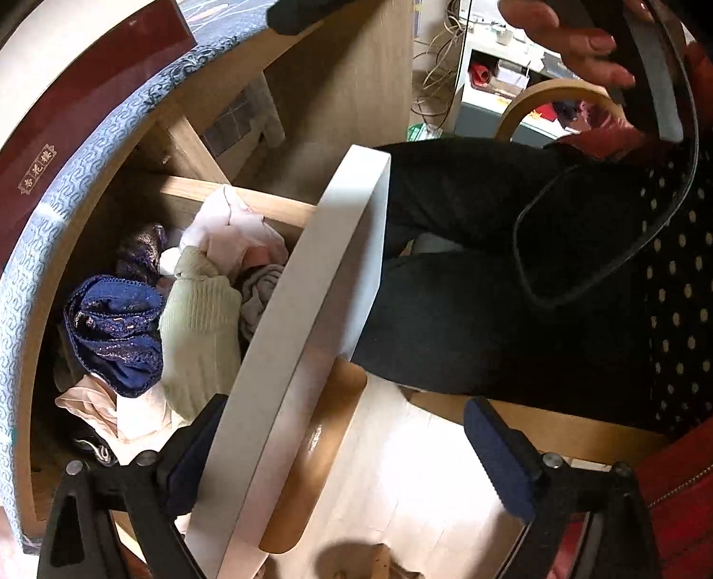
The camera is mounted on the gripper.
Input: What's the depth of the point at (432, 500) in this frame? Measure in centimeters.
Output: The point at (432, 500) sits about 61.0 cm away.
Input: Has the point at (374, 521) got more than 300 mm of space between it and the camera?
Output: yes
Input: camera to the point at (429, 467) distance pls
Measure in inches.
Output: Roughly 25.4 in from the viewpoint.
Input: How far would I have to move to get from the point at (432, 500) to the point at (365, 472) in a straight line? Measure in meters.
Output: Just about 0.210 m.
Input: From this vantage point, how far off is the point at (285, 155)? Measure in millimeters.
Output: Around 986 mm.
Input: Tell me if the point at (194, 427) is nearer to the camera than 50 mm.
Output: no
